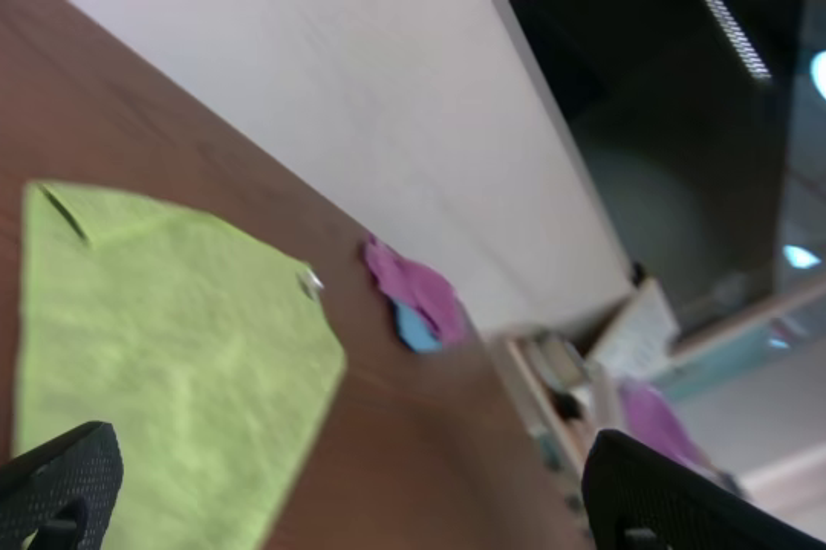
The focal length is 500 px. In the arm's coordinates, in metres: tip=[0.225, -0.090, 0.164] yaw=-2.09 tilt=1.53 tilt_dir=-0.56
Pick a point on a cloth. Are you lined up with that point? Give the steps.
Cloth: pixel (182, 349)
Going straight down, the gripper lands: below the image
Error right in the image: about 0.029 m
Error up in the image: about 0.200 m
Image right, in the arm's axes = (cos(yaw), sin(yaw)) = (cos(-2.09), sin(-2.09)) = (-0.496, -0.868)
Image up, in the arm's axes = (-sin(yaw), cos(yaw)) = (0.868, -0.496)
Move = error right * image right + error up * image up = 0.029 * (-0.496, -0.868) + 0.200 * (0.868, -0.496) = (0.159, -0.124) m
New position = tip + move = (0.225, -0.090) + (0.159, -0.124) = (0.384, -0.214) m
Length of the move = sqrt(0.159^2 + (-0.124)^2) = 0.202 m
Lined up (within 0.02 m)? 0.202 >= 0.02, so no
